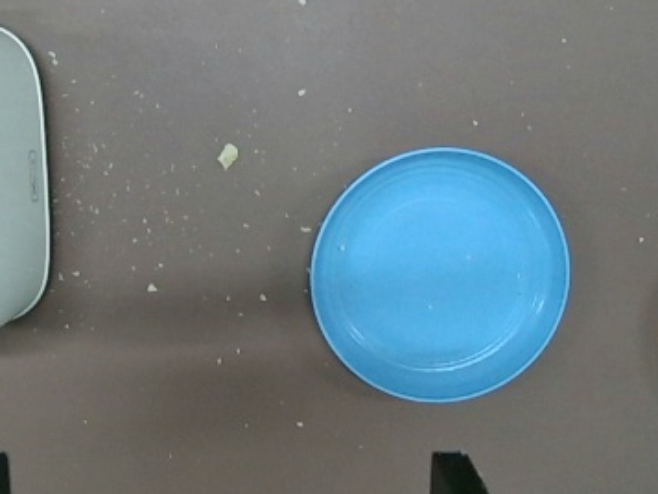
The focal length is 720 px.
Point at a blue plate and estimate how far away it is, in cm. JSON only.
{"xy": [439, 262], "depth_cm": 56.3}
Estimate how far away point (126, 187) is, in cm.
56.5
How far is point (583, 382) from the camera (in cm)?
57.8
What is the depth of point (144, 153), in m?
0.562
